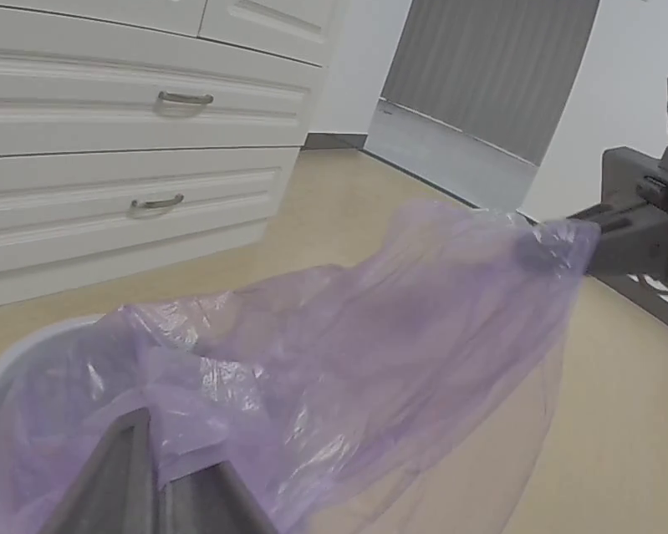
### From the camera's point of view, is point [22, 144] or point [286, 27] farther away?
point [286, 27]

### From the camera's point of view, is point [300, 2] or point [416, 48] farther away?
point [416, 48]

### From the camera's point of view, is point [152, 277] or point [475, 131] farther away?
point [475, 131]

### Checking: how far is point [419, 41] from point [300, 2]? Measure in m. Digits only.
5.976

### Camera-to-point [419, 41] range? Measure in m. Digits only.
5.905

